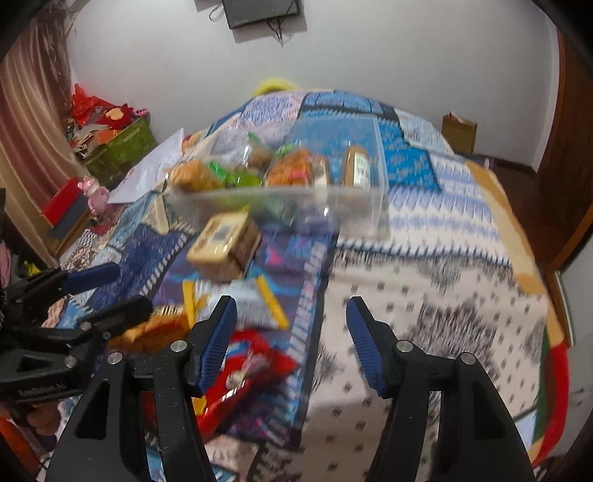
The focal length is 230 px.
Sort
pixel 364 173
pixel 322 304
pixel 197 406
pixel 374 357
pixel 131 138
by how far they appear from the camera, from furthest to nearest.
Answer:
pixel 131 138 > pixel 364 173 > pixel 322 304 > pixel 197 406 > pixel 374 357

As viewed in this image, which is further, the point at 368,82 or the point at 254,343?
the point at 368,82

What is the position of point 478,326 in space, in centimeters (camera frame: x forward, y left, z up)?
(13.0, -15.3, -6.6)

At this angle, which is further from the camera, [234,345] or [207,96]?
[207,96]

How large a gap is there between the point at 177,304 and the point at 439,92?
157.0 cm

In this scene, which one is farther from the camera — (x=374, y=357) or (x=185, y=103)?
(x=185, y=103)

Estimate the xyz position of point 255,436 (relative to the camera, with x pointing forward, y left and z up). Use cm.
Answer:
(11.9, 2.4, -13.4)

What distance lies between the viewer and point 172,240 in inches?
12.17

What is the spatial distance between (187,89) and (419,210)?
1.563m

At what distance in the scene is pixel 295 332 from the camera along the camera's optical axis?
178mm

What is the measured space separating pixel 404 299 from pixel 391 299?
0.036 ft

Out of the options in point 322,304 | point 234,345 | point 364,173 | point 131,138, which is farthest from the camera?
point 131,138

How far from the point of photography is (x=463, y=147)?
88.2 cm

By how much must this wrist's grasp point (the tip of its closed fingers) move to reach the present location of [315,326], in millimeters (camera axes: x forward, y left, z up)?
(50, -20, -29)

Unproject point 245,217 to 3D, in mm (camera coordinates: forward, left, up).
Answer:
(243, 48, 31)

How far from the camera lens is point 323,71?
3.288 feet

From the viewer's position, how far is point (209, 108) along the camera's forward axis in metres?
1.251

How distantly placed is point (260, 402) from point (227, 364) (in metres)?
0.038

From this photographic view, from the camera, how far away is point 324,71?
39.35 inches

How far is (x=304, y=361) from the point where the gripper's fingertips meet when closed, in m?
0.061

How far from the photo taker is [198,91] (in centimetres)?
115.1

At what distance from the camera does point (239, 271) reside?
0.731 feet

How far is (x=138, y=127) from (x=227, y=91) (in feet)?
2.329

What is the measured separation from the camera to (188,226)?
0.324 meters

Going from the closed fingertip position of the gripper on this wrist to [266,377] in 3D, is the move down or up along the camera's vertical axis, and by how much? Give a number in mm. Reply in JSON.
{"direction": "down", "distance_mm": 58}

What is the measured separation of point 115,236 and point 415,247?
527mm

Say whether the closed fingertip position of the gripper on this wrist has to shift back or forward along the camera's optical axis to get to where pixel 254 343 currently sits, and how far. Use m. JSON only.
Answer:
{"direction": "forward", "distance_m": 0.032}
